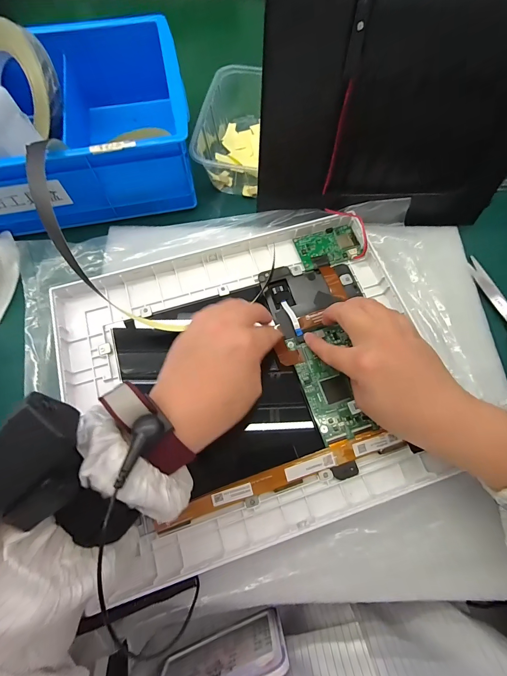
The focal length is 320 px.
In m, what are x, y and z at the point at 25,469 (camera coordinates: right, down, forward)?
(-0.106, 0.061, 0.149)

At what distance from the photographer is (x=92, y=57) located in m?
0.380

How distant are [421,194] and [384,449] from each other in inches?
9.79

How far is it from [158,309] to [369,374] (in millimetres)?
195

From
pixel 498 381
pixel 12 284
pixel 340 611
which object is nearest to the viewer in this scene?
pixel 340 611

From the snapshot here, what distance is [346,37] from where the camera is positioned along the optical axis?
0.715ft

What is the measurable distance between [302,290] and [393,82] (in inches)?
6.81

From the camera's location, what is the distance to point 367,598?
23.4 cm

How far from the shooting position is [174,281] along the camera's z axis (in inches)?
12.36

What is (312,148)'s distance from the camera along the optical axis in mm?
280

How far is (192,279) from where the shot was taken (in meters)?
0.315

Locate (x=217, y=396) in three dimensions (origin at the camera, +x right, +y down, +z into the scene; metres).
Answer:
(-0.022, 0.035, 0.193)

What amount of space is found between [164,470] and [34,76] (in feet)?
1.259

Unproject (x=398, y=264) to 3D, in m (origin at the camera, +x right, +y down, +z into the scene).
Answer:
(0.143, -0.073, 0.315)

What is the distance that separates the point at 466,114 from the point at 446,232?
11.0 cm

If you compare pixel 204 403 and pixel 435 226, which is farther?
pixel 435 226

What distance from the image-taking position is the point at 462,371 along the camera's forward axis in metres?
0.286

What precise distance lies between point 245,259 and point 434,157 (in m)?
0.197

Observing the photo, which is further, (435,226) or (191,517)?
(435,226)

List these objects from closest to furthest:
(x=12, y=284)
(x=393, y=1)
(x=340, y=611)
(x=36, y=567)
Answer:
(x=36, y=567)
(x=393, y=1)
(x=340, y=611)
(x=12, y=284)

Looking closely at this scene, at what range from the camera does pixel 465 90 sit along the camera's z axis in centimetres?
25.3

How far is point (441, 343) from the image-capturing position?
29.4 centimetres

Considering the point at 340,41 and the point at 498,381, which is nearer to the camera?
the point at 340,41
